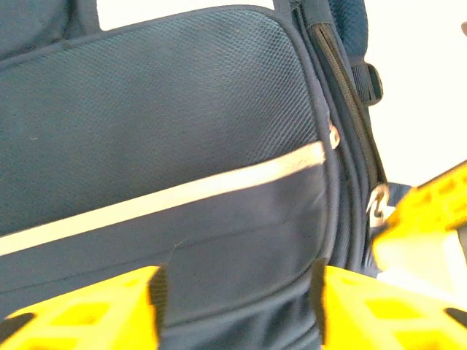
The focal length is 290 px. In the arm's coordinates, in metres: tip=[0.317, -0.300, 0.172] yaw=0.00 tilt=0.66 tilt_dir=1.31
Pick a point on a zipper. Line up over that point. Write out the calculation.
Zipper: pixel (322, 32)
Spot straight below the gripper: (213, 259)
Error right in the picture ≈ 0.066 m
Error up in the picture ≈ 0.138 m
Picture right, in the arm's axes = (cos(yaw), sin(yaw)) = (cos(0.00), sin(0.00)) = (1.000, 0.000)
Picture up, in the arm's axes = (-sin(yaw), cos(yaw)) = (0.000, 1.000)
Move = error right × picture right + error up × picture up = 0.066 × (1.000, 0.000) + 0.138 × (0.000, 1.000) = (0.066, 0.138) m
New position = tip + move = (0.317, -0.300) + (0.066, 0.138) = (0.383, -0.162) m
Length of the move = √(0.066² + 0.138²) = 0.153 m
Lined up before the move (within 0.02 m)? 0.153 ≥ 0.02, so no
